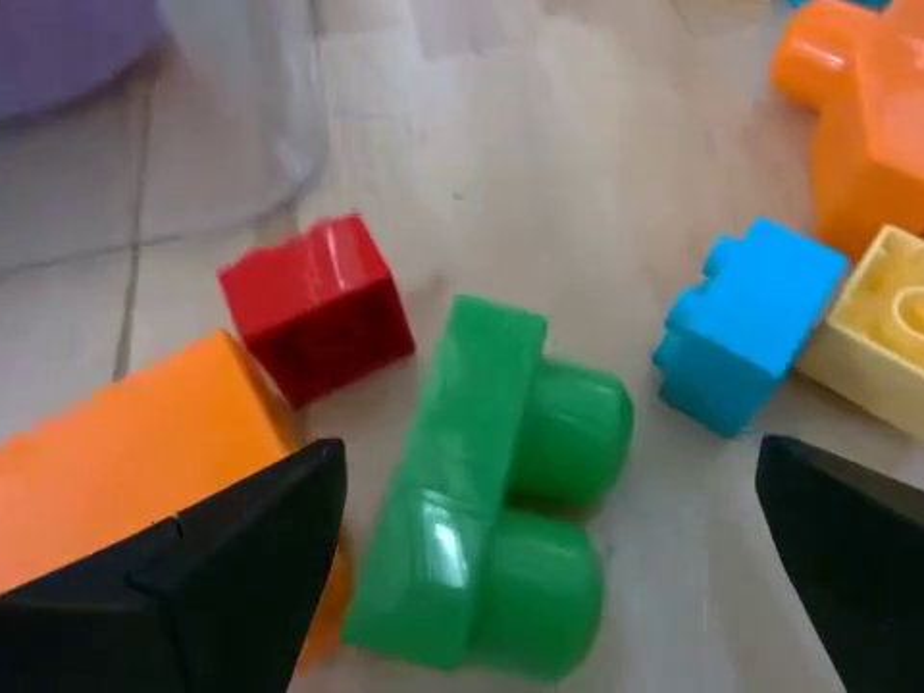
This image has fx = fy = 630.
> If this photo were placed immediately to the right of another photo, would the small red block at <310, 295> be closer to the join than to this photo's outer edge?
yes
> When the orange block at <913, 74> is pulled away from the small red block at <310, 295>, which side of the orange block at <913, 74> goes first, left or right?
right
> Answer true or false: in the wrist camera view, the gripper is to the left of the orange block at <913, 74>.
true
